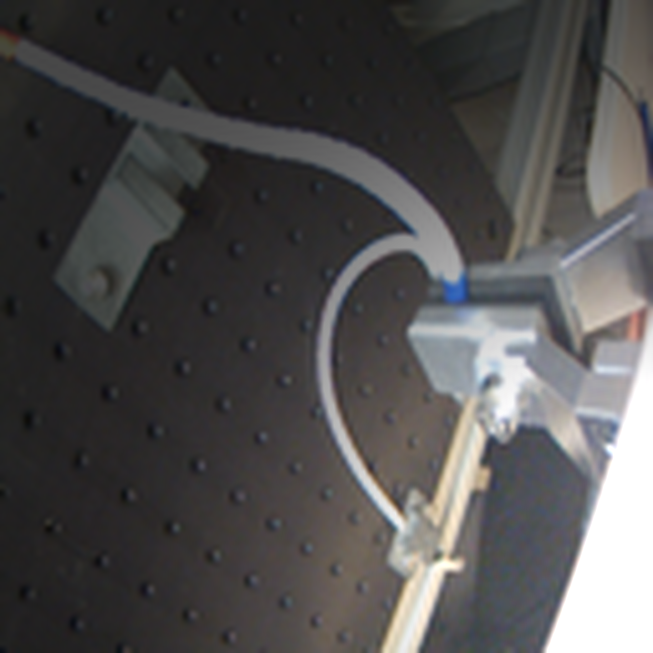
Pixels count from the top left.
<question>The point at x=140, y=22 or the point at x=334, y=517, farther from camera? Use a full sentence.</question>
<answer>Looking at the point at x=140, y=22 and the point at x=334, y=517, the one further back is the point at x=334, y=517.</answer>
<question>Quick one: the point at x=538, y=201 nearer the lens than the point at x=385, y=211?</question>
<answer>no</answer>
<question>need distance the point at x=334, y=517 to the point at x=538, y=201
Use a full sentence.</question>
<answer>The Euclidean distance from the point at x=334, y=517 to the point at x=538, y=201 measures 26 cm.</answer>
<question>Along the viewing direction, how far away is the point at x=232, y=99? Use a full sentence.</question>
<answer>From the look of it, the point at x=232, y=99 is 26 cm from the camera.</answer>
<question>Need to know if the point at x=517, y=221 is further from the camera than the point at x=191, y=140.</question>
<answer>yes</answer>
